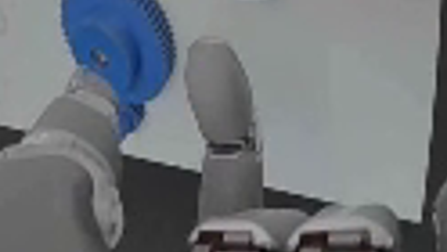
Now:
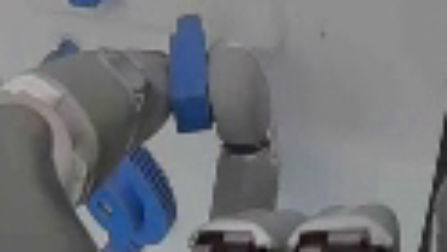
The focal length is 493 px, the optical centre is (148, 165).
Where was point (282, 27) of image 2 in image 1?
out of view
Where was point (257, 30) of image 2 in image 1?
out of view
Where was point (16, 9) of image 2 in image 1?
out of view
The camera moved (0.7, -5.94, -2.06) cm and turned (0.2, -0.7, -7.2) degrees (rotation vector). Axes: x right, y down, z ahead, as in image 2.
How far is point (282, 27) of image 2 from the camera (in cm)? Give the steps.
Match in image 1: out of view, so can't triangulate
Depth: about 14.4 cm
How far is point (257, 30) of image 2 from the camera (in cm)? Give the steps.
Match in image 1: out of view, so can't triangulate
Depth: about 14.6 cm
